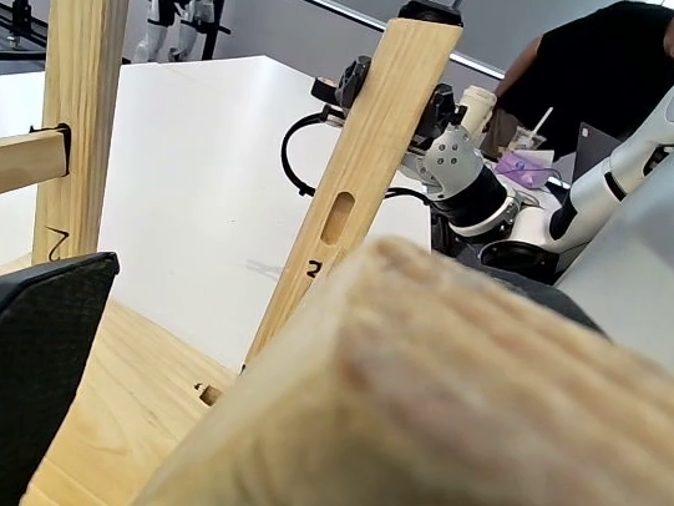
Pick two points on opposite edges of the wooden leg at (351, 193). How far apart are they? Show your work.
Physical size ≈ 3.5 cm
Edge pixels: (321, 179), (379, 206)
Size in pixels = √((379 − 321)² + (206 − 179)²) = 64 px
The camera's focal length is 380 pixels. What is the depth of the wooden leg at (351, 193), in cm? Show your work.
Depth = focal length × physical size ÷ size in pixels = 380 × 3.5 ÷ 64 = 20.8 cm
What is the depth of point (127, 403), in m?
0.226
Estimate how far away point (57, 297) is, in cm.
7.3
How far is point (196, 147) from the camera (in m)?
0.587
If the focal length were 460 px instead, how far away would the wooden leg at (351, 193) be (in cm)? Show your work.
Depth = focal length × physical size ÷ size in pixels = 460 × 3.5 ÷ 64 = 25.2 cm
